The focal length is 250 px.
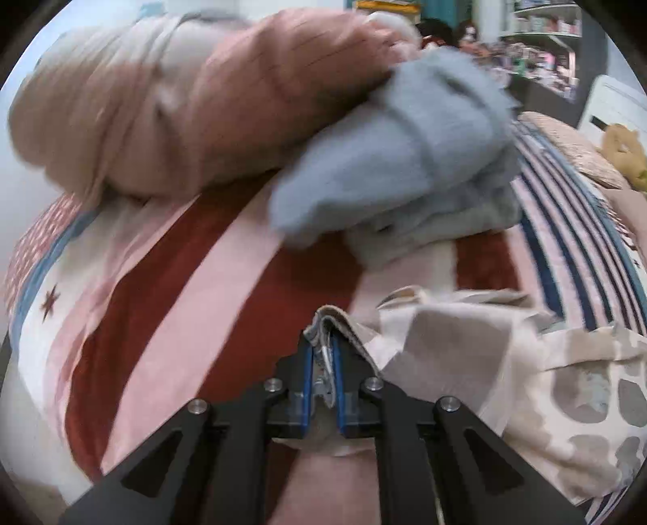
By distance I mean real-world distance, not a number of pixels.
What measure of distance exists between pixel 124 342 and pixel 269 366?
0.412ft

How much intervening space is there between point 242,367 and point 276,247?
0.337 feet

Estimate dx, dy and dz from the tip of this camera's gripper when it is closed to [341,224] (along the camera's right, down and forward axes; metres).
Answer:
(0.011, -0.061, 0.004)

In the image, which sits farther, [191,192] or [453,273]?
[191,192]

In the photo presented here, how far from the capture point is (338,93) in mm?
140

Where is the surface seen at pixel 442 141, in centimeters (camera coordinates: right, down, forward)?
(6.3, -6.8, 10.6)

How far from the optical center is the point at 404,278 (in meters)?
0.184

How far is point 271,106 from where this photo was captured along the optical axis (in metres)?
0.146

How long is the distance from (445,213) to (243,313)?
0.163 meters

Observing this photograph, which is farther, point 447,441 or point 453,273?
point 453,273

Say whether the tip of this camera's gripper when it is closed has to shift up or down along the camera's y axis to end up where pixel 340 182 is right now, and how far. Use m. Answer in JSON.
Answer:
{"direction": "up", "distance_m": 0.080}

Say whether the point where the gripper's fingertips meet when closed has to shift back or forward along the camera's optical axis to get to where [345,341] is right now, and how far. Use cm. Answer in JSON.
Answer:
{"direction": "back", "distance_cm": 3.0}

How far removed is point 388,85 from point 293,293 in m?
0.167

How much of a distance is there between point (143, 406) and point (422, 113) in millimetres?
255

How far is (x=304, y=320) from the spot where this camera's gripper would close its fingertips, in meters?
0.035

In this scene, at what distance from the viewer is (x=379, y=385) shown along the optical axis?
0.247ft

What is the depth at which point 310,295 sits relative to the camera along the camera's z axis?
175 millimetres

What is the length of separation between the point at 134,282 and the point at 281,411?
0.657ft

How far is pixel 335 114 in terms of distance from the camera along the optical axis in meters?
0.165

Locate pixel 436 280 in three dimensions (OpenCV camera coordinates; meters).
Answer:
(0.091, 0.007, 0.182)

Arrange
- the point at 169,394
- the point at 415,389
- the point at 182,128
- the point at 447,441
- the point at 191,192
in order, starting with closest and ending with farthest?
the point at 447,441 < the point at 415,389 < the point at 169,394 < the point at 182,128 < the point at 191,192

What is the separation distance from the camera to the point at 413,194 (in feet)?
0.384

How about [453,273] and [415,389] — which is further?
[453,273]

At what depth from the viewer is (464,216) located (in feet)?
0.567

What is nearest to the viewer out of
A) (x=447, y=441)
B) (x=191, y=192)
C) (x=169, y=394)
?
(x=447, y=441)

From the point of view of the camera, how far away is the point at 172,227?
22.7cm

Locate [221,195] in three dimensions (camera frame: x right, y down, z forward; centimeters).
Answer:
(-11.4, -8.7, 25.7)
